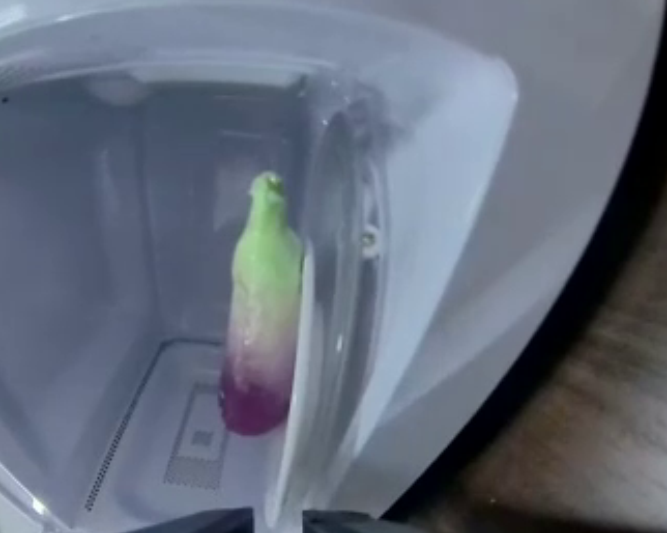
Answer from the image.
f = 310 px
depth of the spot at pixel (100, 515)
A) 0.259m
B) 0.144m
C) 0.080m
B)
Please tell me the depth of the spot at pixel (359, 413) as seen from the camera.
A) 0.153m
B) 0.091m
B)
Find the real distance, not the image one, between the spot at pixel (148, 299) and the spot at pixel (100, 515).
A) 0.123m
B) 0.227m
B)
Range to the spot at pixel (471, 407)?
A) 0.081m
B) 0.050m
A)
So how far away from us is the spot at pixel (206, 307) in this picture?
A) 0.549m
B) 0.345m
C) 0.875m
B)
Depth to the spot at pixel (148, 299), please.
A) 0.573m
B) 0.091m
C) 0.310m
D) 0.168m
C)
